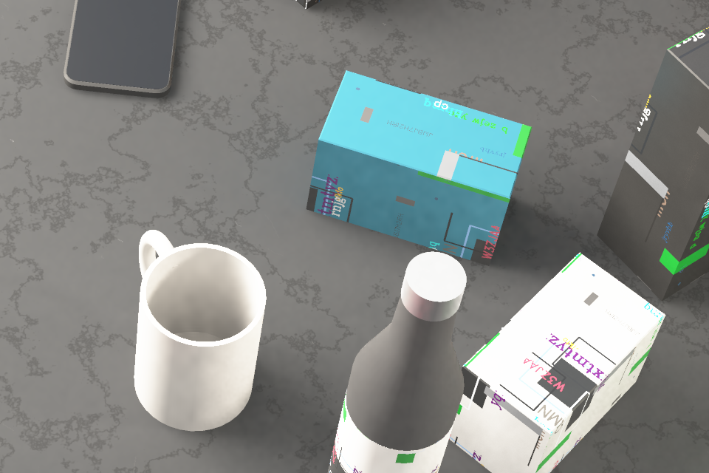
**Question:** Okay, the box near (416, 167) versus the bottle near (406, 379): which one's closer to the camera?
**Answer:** the bottle

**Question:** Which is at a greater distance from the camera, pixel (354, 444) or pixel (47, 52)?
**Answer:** pixel (47, 52)

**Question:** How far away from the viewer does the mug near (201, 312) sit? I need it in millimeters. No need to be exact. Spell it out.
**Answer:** one thousand one hundred seventy-eight millimetres

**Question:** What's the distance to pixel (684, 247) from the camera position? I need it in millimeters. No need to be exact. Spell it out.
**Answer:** one thousand two hundred twelve millimetres

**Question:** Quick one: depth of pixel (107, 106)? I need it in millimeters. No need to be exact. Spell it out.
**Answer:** one thousand two hundred ninety-seven millimetres

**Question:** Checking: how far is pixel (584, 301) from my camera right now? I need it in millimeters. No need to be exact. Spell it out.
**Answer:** one thousand one hundred fifty-seven millimetres

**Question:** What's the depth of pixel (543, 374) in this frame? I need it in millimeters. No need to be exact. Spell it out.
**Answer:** one thousand one hundred twenty-two millimetres

